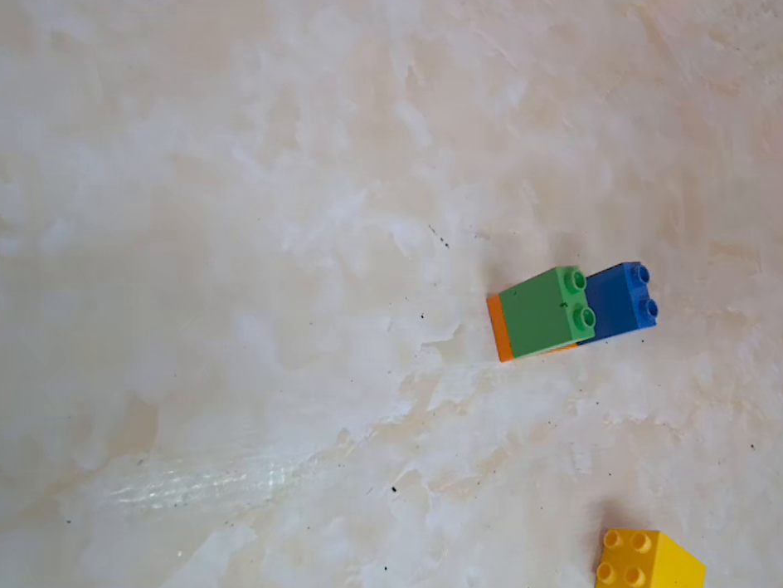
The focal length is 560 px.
(1) A scanner reads this picture one horizontal line at a time, beginning with the top line. Which of the green lego brick located at <551, 320> or the yellow brick located at <650, 575> does it reach first?
Solution: the green lego brick
(2) If you convert top-origin pixel y to y-up coordinates using y' = height - y, which has the smaller y', the green lego brick located at <551, 320> or the yellow brick located at <650, 575>?
Solution: the yellow brick
(3) Would tapping the yellow brick located at <650, 575> from the right move it closer to the middle of the image?
Solution: yes
(4) Would shoving the yellow brick located at <650, 575> rightward bring it closer to the middle of the picture?
Solution: no
